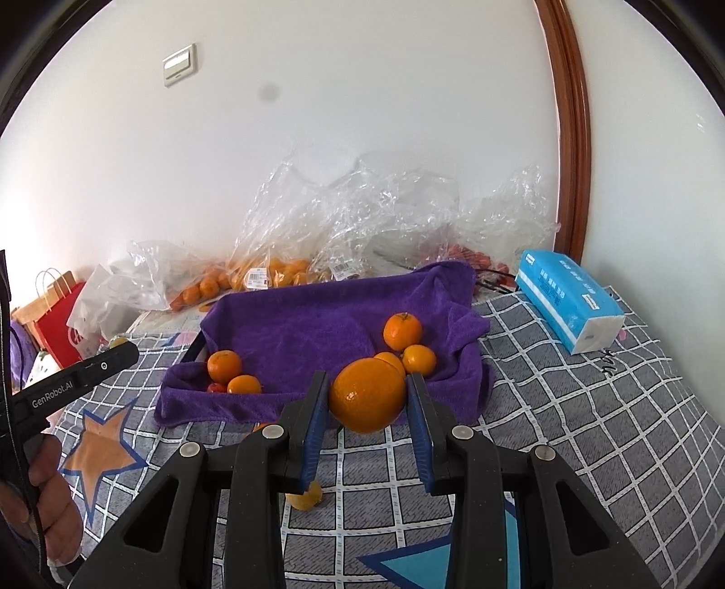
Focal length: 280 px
In a left-to-right scan of the image, is the blue tissue pack met before or after the midpoint? Answer: After
To shove the blue tissue pack toward the middle of the image, which side of it do you press on, right or left? Answer: Right
Which of the large orange at (368, 389) or the blue tissue pack could the wrist camera touch with a longer straight move? Answer: The blue tissue pack
Would a depth camera at this viewpoint give the large orange at (368, 389) a lesser depth reading than the blue tissue pack? Answer: Yes
